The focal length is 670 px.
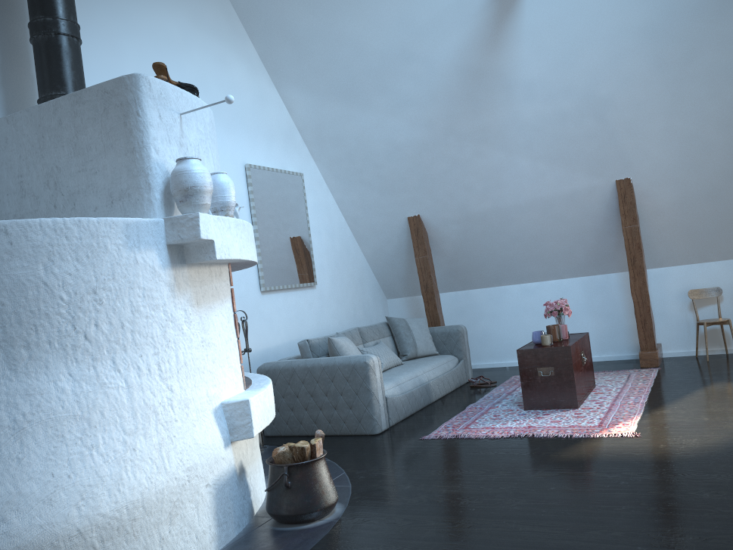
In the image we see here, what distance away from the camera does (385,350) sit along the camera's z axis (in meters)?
6.41

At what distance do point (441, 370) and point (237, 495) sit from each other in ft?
11.3

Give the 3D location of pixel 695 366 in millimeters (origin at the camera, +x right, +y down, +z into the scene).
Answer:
(3121, 869, 6376)

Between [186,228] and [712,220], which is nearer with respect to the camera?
[186,228]

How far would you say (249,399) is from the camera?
3.42 m

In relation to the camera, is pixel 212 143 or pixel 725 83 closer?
pixel 212 143

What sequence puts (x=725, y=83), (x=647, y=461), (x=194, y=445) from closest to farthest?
(x=194, y=445), (x=647, y=461), (x=725, y=83)

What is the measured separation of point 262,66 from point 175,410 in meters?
4.52

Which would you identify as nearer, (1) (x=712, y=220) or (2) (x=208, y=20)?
(2) (x=208, y=20)

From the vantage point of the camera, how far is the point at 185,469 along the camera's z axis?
301cm

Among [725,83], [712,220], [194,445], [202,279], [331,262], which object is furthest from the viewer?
[331,262]

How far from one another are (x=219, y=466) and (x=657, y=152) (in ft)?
16.3

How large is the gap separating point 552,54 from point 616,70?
22.1 inches

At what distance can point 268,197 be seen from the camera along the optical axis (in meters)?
6.44

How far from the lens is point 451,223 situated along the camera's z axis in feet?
24.5

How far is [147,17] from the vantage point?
17.4 feet

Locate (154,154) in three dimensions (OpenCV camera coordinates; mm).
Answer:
(-1027, -583, 3251)

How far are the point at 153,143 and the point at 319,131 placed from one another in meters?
3.96

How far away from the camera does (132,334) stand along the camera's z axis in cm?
298

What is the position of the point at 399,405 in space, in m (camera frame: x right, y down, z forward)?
(0.27, 1.07, 5.53)

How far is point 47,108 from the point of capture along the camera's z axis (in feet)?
11.4

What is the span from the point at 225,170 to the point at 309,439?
246cm

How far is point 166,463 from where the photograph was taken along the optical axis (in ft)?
9.54
